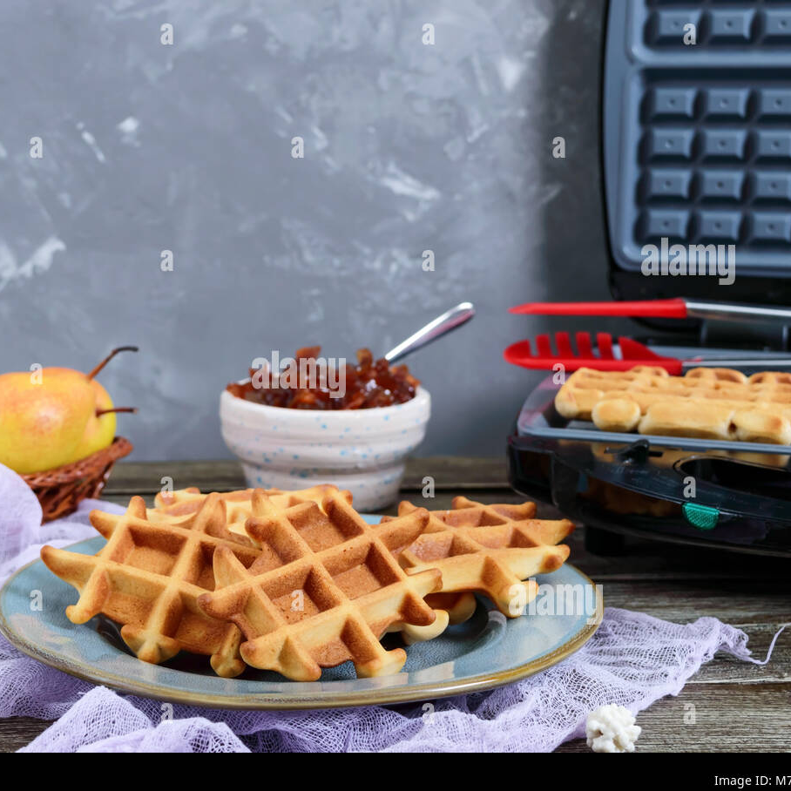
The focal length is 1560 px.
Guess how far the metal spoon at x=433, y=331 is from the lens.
Close to 988 mm.
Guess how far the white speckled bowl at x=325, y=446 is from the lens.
Close to 898 mm.
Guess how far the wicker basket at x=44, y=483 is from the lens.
Close to 865 mm.
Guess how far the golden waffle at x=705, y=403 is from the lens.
Close to 801 mm.
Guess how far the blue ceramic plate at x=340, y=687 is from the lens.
Close to 629 mm.
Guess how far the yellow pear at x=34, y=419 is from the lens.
Close to 877 mm.
